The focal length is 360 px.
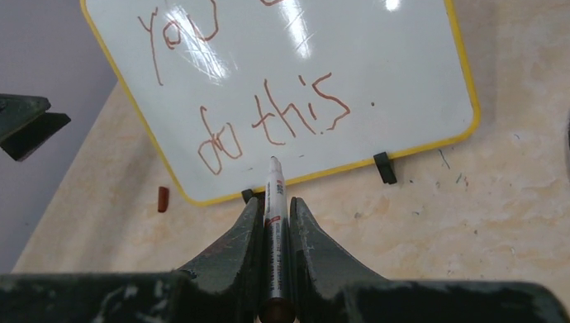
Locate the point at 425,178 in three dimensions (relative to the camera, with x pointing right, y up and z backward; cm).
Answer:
(14.1, -1.6, -35.4)

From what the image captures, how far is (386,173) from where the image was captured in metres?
0.352

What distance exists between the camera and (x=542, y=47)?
35.6cm

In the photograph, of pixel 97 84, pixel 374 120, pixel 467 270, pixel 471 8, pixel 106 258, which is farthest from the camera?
pixel 97 84

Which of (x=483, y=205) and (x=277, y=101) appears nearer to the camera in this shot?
(x=483, y=205)

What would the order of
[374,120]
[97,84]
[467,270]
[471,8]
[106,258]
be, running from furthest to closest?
1. [97,84]
2. [106,258]
3. [471,8]
4. [374,120]
5. [467,270]

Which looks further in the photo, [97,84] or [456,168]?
[97,84]

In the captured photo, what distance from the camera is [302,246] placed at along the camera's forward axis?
0.313 feet

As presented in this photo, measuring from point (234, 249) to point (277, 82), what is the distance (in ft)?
0.929

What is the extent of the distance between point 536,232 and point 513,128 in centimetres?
10.2

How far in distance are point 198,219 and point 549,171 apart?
0.396m

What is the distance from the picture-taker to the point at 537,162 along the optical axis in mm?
309

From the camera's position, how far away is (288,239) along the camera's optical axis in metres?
0.123

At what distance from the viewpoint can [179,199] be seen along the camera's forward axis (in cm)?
52.3

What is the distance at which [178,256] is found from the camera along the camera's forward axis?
47.2 cm

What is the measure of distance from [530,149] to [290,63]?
234 mm

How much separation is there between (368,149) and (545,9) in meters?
0.249

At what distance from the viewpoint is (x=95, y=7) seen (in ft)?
1.254

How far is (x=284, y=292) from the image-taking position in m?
0.096

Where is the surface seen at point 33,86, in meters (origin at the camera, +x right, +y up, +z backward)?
(-0.524, 0.157, -0.741)

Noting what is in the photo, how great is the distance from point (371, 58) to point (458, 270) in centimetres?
19.9

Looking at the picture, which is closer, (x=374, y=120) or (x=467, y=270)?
(x=467, y=270)

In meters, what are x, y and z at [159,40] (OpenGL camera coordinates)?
(-0.132, 0.129, -0.376)
